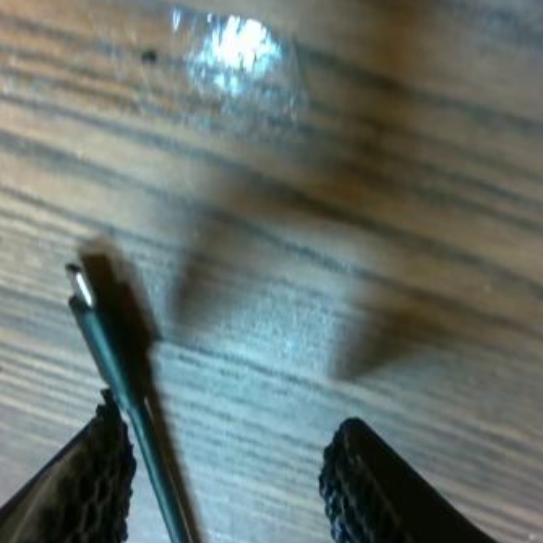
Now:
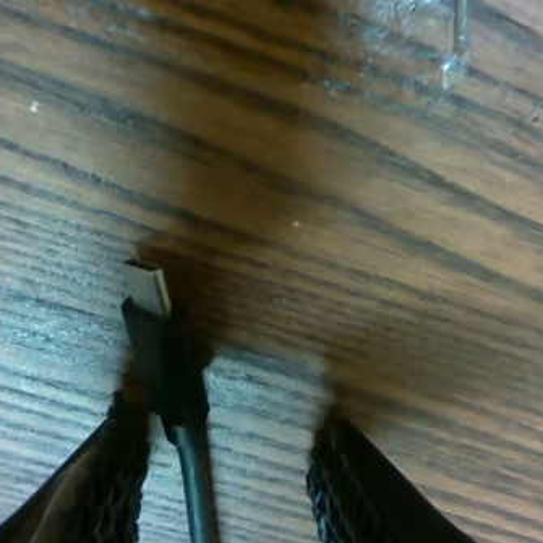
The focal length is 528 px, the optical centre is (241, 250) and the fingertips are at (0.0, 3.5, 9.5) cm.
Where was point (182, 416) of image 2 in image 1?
[131, 386]
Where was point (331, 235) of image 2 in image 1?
[225, 243]
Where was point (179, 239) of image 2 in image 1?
[107, 246]
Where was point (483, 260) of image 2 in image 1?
[359, 262]
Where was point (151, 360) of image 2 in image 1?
[97, 343]
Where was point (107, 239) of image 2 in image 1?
[57, 247]
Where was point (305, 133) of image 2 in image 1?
[187, 162]
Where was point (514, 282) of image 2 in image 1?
[392, 283]
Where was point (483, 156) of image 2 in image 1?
[340, 175]
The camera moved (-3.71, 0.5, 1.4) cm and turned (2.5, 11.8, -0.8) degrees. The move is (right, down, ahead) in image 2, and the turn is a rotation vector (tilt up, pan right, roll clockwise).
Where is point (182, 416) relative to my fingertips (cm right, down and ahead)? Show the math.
In image 1: (131, 386)
Lens distortion: small
Without the rotation = (131, 386) rotated by (-2.5, -11.8, 0.8) degrees = (6, 419)
Disparity in x = 6 - 182 = -176 px
Pixels from centre = 6 - 241 = -235 px
Depth = (focal length * move right - pixels from centre * move ahead) / disparity = (528 * (-3.71) - (-235) * 1.4) / (-176) = (-1958.88 - (-329)) / (-176) = -1629.88 / (-176) = 9.3 cm
Right of the camera = (x - centre x) * depth / focal length = (182 - 241) * 9.3 / 528 = -1.0 cm
Down from the camera = (y - centre y) * depth / focal length = (416 - 250) * 9.3 / 528 = 2.9 cm
Offset = (right, down, depth) - fingertips = (-1.0, 2.9, 9.3) - (0.0, 3.5, 9.5) = (-1.0, -0.6, -0.2) cm
Between the fingers? yes
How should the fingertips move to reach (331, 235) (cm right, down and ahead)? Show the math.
In image 1: (225, 243)
Lens distortion: small
Without the rotation = (225, 243) rotated by (-2.5, -11.8, 0.8) degrees = (114, 265)
Disparity in x = 114 - 331 = -217 px
Pixels from centre = 114 - 241 = -127 px
Depth = (focal length * move right - pixels from centre * move ahead) / disparity = (528 * (-3.71) - (-127) * 1.4) / (-217) = (-1958.88 - (-177.8)) / (-217) = -1781.08 / (-217) = 8.2 cm
Right of the camera = (x - centre x) * depth / focal length = (331 - 241) * 8.2 / 528 = 1.4 cm
Down from the camera = (y - centre y) * depth / focal length = (235 - 250) * 8.2 / 528 = -0.2 cm
Offset = (right, down, depth) - fingertips = (1.4, -0.2, 8.2) - (0.0, 3.5, 9.5) = (1.4, -3.7, -1.3) cm
Between the fingers? no
